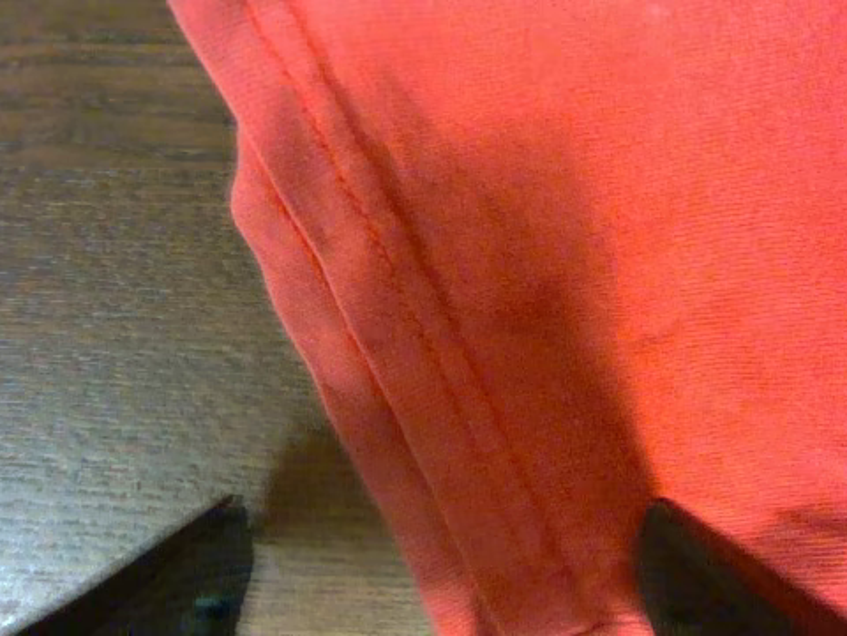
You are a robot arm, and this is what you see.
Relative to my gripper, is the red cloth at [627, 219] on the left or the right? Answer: right
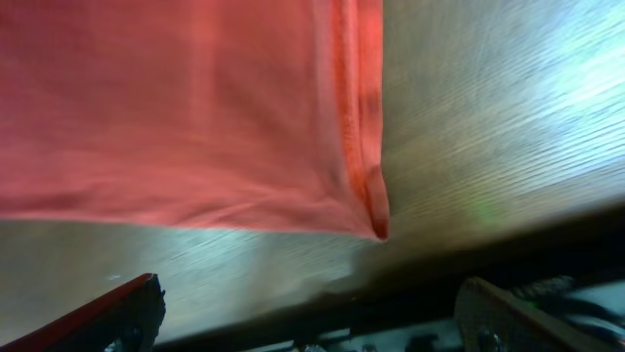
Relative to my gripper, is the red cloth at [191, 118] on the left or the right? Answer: left
